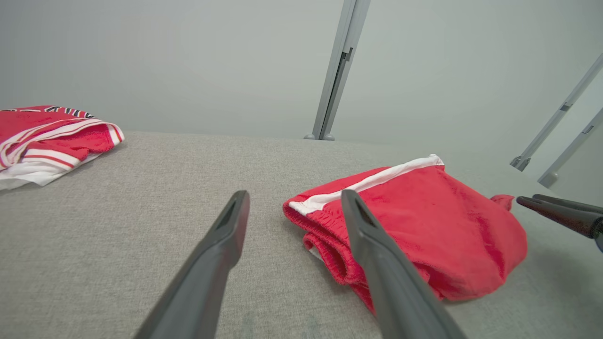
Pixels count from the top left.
Which is closer to the camera if you compare point (320, 149) and point (230, 53)?
Answer: Point (320, 149) is nearer the lens.
Report the point-to-point distance between point (230, 53) and point (411, 60).
Answer: I'd say 0.517 m.
Find the depth of point (411, 60).
Answer: Around 0.679 m.
Distance from point (386, 197) to point (320, 149)?
Answer: Approximately 0.169 m.
Is point (198, 153) less than 0.7 m away from where the picture was taken?
Answer: yes
Give me the depth of point (386, 197).
Answer: The camera is 0.279 m from point (386, 197).
Distance between point (198, 153) and point (375, 197) please
Answer: Roughly 0.250 m.
